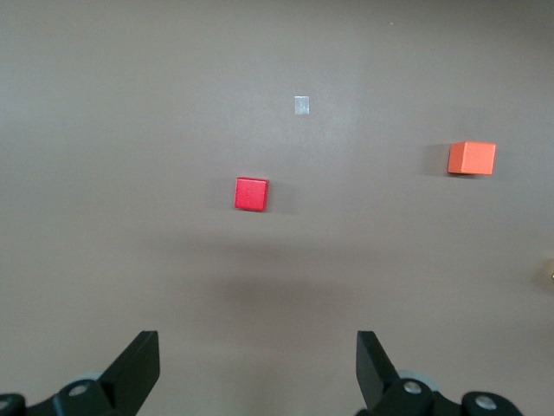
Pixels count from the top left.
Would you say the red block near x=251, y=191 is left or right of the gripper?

left

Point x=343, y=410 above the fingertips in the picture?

no

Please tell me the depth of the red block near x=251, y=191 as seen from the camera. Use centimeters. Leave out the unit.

53.8

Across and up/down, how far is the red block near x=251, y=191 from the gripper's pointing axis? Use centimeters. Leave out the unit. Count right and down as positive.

(-3.6, -6.2)

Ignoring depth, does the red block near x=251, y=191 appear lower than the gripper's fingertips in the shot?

no

